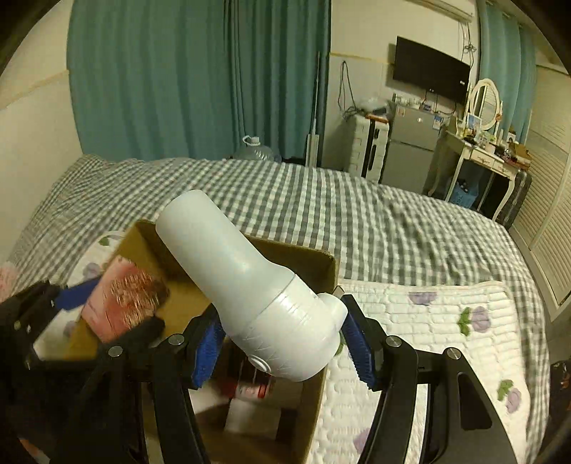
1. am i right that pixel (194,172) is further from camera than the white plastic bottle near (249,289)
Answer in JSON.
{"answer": true}
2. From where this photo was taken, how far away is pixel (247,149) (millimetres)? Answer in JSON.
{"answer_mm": 1471}
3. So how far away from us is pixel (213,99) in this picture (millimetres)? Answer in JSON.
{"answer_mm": 1545}
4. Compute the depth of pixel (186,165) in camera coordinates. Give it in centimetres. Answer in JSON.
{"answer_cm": 50}
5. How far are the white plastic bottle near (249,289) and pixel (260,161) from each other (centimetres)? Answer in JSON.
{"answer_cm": 46}
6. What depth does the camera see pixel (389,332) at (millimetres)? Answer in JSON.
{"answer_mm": 233}
